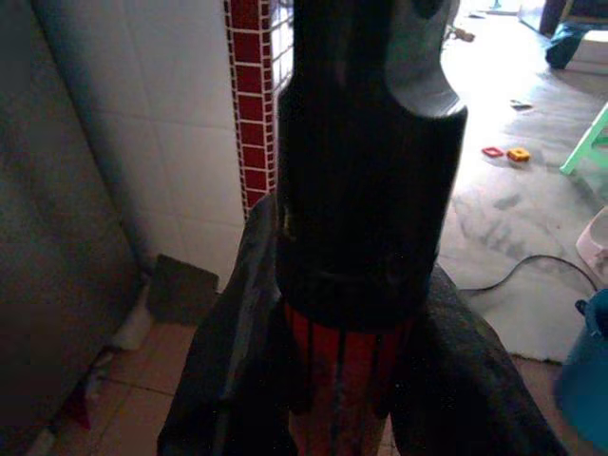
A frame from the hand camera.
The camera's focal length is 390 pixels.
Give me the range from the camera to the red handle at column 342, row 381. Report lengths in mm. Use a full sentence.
Looking through the camera, the red handle at column 342, row 381 is about 63 mm away.

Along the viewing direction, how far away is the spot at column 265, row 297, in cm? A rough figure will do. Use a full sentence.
The distance between the lens and the spot at column 265, row 297 is 6 cm.

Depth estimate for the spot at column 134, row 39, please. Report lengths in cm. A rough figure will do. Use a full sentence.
From the lens, the spot at column 134, row 39 is about 69 cm away.

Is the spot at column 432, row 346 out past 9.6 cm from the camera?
no

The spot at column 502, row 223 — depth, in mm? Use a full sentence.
In camera coordinates, the spot at column 502, row 223 has a depth of 1309 mm.

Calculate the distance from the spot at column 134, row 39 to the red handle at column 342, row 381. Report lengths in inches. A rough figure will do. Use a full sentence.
From the spot at column 134, row 39 to the red handle at column 342, row 381 it is 31 in.

